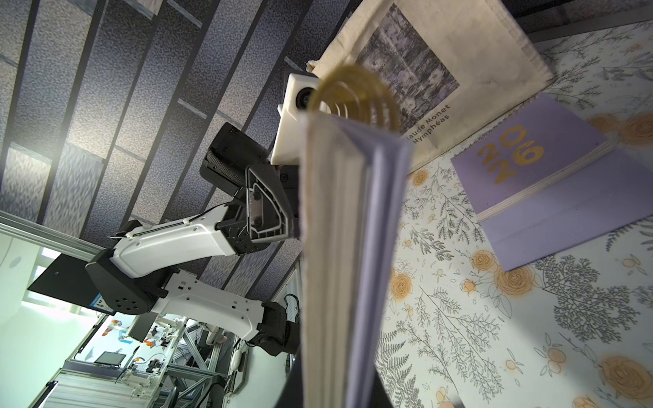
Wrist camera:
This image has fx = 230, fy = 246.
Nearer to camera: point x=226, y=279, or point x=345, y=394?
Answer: point x=345, y=394
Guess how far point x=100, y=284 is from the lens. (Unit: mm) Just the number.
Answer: 342
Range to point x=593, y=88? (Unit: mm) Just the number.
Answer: 293
